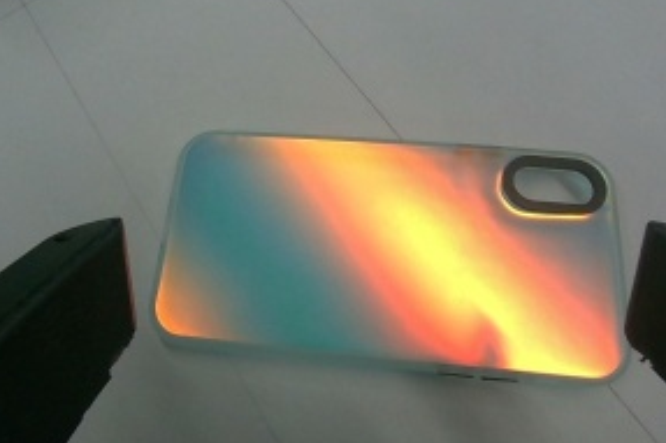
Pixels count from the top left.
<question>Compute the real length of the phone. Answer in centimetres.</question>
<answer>Around 14.6 cm.</answer>
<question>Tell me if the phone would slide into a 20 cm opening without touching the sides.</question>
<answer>Yes.</answer>
